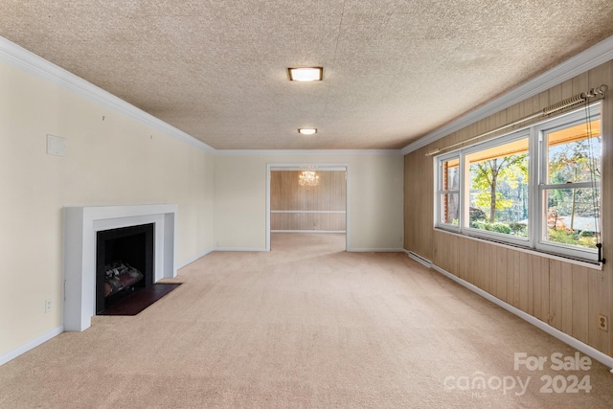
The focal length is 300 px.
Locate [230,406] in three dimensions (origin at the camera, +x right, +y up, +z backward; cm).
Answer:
(-44, -117, -174)

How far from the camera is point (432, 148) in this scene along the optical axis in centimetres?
525

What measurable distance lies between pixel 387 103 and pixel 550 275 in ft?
7.67

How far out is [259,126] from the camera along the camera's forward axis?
464 centimetres

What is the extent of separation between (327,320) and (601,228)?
2324 millimetres

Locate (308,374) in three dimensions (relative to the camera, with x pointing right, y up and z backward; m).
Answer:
(0.02, -1.16, -2.06)

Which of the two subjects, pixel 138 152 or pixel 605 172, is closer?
pixel 605 172

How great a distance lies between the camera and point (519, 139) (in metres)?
3.21

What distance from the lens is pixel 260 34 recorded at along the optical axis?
2035 mm

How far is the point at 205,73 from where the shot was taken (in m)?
2.68

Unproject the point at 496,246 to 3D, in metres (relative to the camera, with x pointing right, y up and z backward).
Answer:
(2.18, -0.48, -3.46)

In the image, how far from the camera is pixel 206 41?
2135 millimetres

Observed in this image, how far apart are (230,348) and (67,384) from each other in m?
1.04

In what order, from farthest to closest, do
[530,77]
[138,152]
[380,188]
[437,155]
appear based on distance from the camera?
[380,188], [437,155], [138,152], [530,77]

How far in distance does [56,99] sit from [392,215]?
19.8 ft

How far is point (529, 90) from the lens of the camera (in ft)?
9.53

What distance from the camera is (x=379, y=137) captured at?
5422mm

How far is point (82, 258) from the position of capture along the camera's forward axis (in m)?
2.73

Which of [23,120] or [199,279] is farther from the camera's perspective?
[199,279]

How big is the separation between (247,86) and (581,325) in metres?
3.53

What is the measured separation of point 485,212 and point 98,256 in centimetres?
455

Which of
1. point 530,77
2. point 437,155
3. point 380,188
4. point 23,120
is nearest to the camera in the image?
point 23,120

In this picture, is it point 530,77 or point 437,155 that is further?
point 437,155
